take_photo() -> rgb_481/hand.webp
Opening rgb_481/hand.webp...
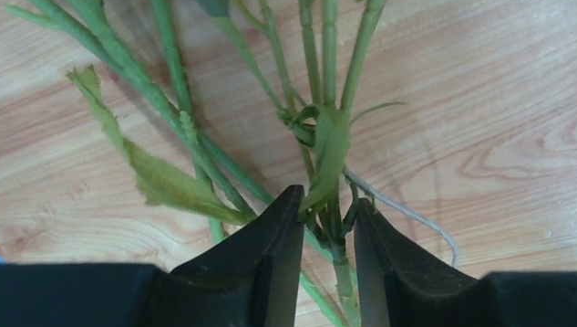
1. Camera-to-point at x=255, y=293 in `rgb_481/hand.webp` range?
70 millimetres
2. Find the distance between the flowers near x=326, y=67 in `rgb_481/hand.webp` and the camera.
132 millimetres
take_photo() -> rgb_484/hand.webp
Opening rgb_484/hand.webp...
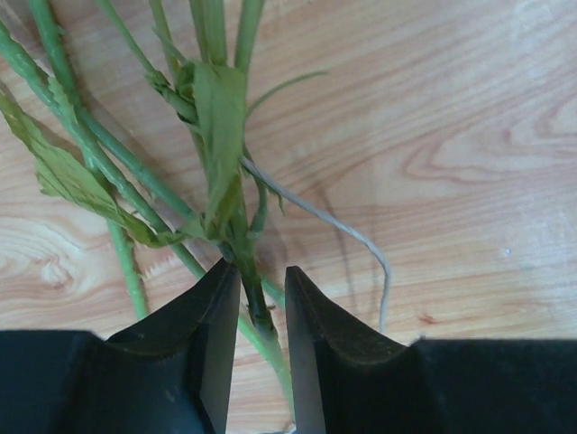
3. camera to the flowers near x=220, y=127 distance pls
109 millimetres
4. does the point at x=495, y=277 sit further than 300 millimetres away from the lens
no
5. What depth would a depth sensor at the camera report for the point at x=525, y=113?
119 millimetres
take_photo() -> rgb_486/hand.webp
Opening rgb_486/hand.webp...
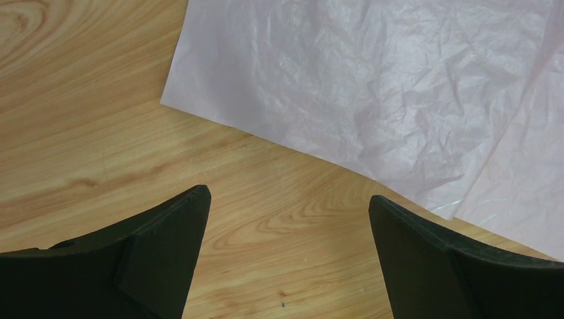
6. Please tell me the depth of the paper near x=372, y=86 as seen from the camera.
206 millimetres
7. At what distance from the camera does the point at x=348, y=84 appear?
206 millimetres
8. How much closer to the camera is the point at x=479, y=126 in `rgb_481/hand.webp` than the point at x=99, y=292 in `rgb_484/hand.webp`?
33 millimetres
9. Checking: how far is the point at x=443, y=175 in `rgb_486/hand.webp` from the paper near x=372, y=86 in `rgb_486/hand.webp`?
87 millimetres
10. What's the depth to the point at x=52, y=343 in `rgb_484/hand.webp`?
32 millimetres
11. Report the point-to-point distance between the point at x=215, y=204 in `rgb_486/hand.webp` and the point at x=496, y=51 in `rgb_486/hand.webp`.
234 millimetres
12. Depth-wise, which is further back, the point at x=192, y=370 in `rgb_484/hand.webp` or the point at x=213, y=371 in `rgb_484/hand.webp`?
the point at x=213, y=371 in `rgb_484/hand.webp`
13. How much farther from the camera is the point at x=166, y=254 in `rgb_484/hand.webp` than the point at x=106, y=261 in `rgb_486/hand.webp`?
85 millimetres
